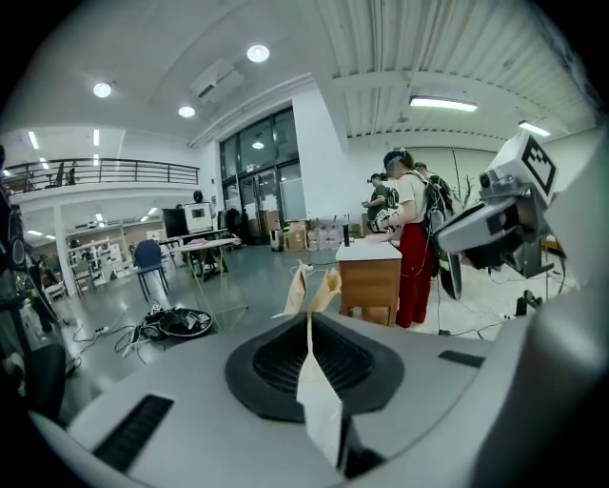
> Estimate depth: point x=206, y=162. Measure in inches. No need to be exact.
186 in
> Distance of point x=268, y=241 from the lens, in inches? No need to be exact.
184 in
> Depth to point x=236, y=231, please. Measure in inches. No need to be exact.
181 in
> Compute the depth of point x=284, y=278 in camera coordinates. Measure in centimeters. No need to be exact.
191 cm
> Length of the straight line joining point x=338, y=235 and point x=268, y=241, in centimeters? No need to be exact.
247 cm
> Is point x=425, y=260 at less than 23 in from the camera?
no
